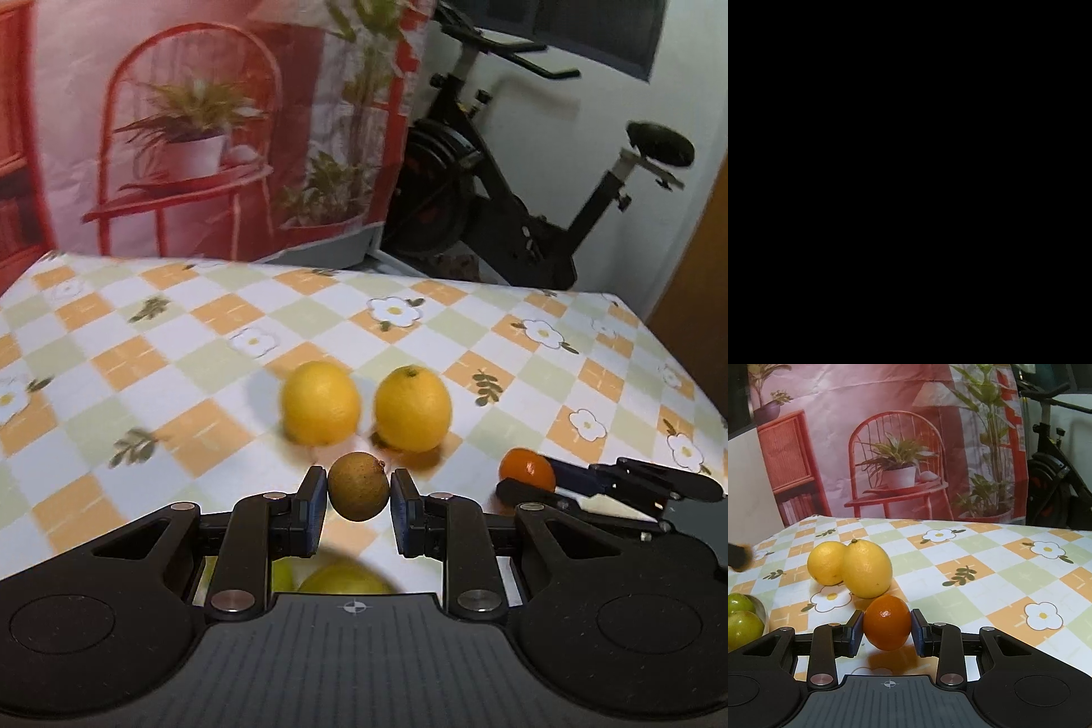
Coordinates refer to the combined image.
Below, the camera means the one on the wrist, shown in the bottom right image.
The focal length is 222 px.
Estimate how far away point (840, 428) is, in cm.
71.6
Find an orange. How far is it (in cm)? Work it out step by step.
Pixel: (887, 622)
Opposite edges: (876, 647), (898, 597)
Size in the image = √((898 - 876)² + (647 - 597)²) = 55 px
Physical size ≈ 3.5 cm
Depth = focal length · physical size / size in the image = 222 · 3.5 / 55 = 14.1 cm
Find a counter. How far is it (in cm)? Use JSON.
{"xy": [1016, 581], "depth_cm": 21.3}
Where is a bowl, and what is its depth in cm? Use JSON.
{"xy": [761, 610], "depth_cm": 21.3}
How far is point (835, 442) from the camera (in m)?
0.736
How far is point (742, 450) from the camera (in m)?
0.879
